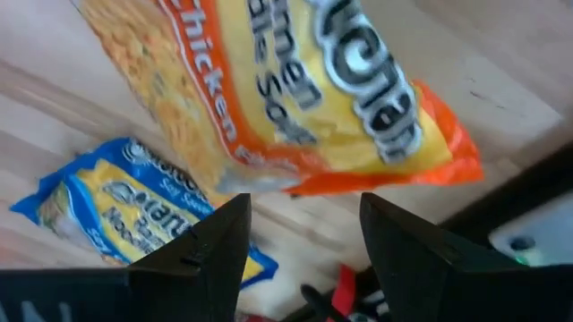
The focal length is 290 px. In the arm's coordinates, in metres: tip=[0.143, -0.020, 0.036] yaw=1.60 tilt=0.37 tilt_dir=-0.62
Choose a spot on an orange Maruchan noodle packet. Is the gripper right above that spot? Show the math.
Orange Maruchan noodle packet: at (275, 90)
Spot straight below the gripper: (327, 144)
Offset right in the picture ≈ -0.012 m
Offset up in the picture ≈ 0.049 m
Picture right, in the arm's axes = (cos(yaw), sin(yaw)) = (cos(1.60), sin(1.60)) = (-0.029, 1.000)
Picture up, in the arm's axes = (-sin(yaw), cos(yaw)) = (-1.000, -0.029)
Move = offset right * picture right + offset up * picture up = -0.012 * (-0.029, 1.000) + 0.049 * (-1.000, -0.029) = (-0.049, -0.013) m
Goal = tip + move = (0.143, -0.020) + (-0.049, -0.013) = (0.094, -0.033) m
Distance to move = sqrt((-0.049)^2 + (-0.013)^2) = 0.051 m
Lined up (within 0.02 m)? 0.051 >= 0.02, so no
